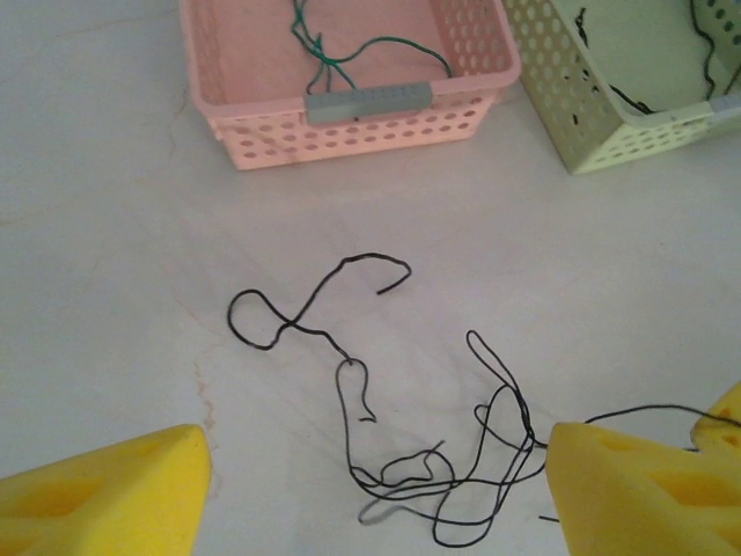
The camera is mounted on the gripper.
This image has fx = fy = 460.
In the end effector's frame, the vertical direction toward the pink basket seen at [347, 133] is up.
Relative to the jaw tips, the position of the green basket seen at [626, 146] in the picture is higher.
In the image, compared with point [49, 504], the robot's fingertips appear higher.
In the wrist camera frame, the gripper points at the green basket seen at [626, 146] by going up.
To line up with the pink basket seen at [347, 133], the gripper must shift left.
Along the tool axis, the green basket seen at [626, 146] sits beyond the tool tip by 27.6 cm.
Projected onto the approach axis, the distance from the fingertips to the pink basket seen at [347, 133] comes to 26.3 cm.
